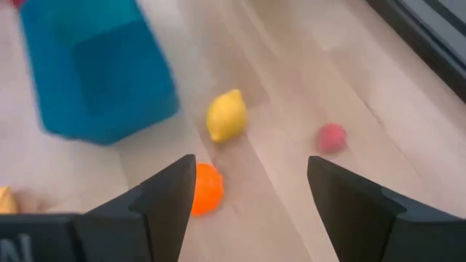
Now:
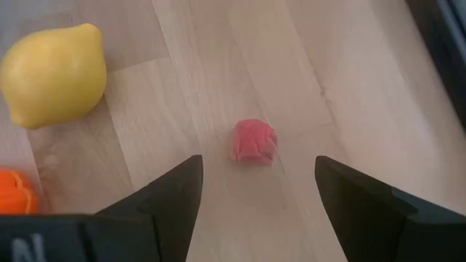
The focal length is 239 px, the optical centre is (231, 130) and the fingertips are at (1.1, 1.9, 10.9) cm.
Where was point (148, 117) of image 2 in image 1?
[266, 132]
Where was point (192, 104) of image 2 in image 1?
[288, 123]
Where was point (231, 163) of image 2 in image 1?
[319, 153]
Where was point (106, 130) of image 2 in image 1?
[245, 143]
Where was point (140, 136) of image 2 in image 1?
[264, 143]
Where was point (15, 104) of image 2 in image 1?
[213, 130]
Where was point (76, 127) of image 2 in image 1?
[229, 143]
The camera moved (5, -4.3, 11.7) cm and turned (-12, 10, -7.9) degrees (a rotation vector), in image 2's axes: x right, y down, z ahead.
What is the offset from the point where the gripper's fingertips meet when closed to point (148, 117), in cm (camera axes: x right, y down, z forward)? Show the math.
Same point in image 1: (266, 132)
Lens distortion: small
Without the rotation = (266, 132) rotated by (12, -10, 7.9) degrees = (227, 84)
Disparity in x = 227 - 148 = 79 px
Pixels from centre = 227 - 231 = -4 px
Depth = (focal length · move right - pixels from centre · move ahead) / disparity = (239 · 5 - (-4) · 11.7) / 79 = (1195 - (-46.8)) / 79 = 1241.8 / 79 = 15.7 cm
Right of the camera = (x - centre x) · depth / focal length = (148 - 231) · 15.7 / 239 = -5.5 cm
Down from the camera = (y - centre y) · depth / focal length = (117 - 130) · 15.7 / 239 = -0.9 cm
Offset = (right, down, depth) - fingertips = (-5.5, -0.9, 15.7) - (1.1, 1.9, 10.9) = (-6.6, -2.8, 4.8) cm
If I closed now, would that point be between the fingertips? no
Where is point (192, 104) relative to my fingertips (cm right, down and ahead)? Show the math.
Same point in image 1: (288, 123)
Lens distortion: small
Without the rotation = (288, 123) rotated by (12, -10, 7.9) degrees = (250, 78)
Disparity in x = 250 - 192 = 58 px
Pixels from centre = 250 - 231 = 19 px
Depth = (focal length · move right - pixels from centre · move ahead) / disparity = (239 · 5 - 19 · 11.7) / 58 = (1195 - 222.3) / 58 = 972.7 / 58 = 16.8 cm
Right of the camera = (x - centre x) · depth / focal length = (192 - 231) · 16.8 / 239 = -2.7 cm
Down from the camera = (y - centre y) · depth / focal length = (104 - 130) · 16.8 / 239 = -1.8 cm
Offset = (right, down, depth) - fingertips = (-2.7, -1.8, 16.8) - (1.1, 1.9, 10.9) = (-3.8, -3.7, 5.9) cm
If I closed now, would that point be between the fingertips? no
